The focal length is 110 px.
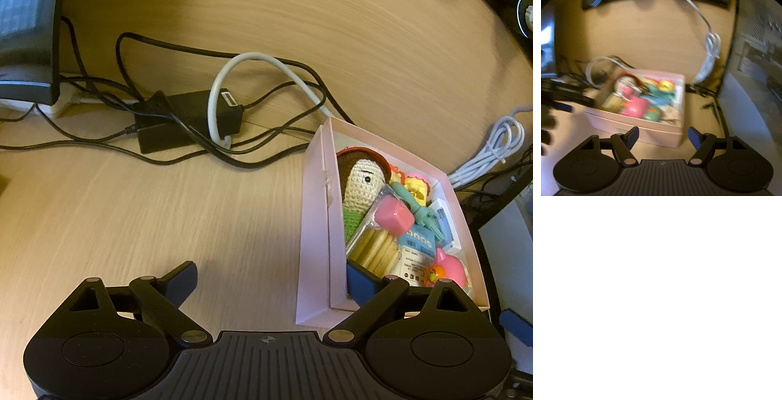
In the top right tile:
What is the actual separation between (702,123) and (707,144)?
0.586 ft

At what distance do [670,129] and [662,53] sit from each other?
0.828 ft

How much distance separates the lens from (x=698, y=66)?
0.33 m

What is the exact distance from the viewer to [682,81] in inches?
11.61

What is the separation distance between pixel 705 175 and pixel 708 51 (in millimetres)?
320

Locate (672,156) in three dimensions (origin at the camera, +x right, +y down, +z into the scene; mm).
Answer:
(15, 94, 180)

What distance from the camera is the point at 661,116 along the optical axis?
0.19 m

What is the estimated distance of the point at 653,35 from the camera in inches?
11.49

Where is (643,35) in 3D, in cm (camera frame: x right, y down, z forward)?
(-6.4, -20.4, 29.4)

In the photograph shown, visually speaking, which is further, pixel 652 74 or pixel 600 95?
pixel 652 74

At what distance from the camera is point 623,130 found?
0.18 meters

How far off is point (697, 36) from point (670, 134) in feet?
0.92

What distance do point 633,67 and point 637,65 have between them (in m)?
0.02

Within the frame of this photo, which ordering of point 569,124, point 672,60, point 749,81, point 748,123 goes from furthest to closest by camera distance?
point 672,60
point 569,124
point 749,81
point 748,123

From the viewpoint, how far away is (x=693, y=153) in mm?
186

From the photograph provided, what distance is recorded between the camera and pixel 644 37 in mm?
297

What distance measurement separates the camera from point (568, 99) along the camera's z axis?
0.14 meters

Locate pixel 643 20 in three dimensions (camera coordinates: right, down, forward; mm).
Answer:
(-60, -245, 263)

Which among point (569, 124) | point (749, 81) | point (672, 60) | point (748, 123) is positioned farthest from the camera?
point (672, 60)

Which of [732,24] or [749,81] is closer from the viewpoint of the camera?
[749,81]

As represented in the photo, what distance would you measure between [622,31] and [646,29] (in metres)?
0.08

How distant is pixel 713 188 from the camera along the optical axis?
0.04m
